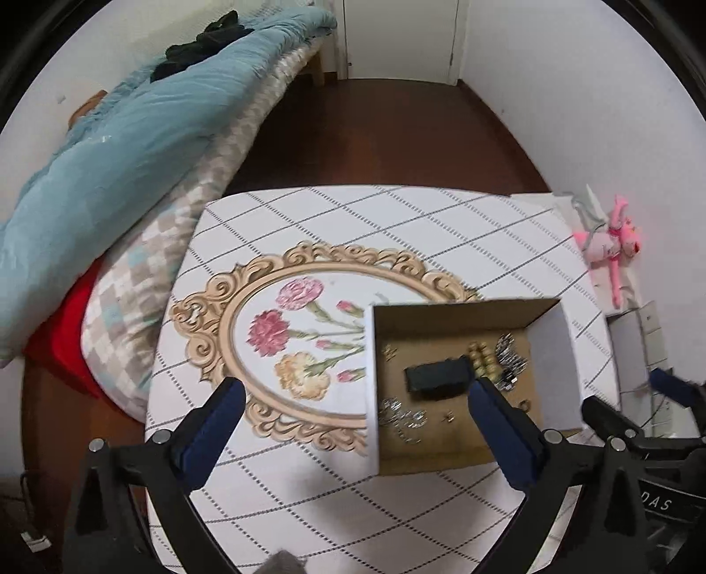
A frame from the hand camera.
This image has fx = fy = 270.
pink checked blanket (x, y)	not in this picture
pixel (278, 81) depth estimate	65.6 cm
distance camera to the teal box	no teal box in this image
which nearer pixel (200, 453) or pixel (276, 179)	pixel (200, 453)
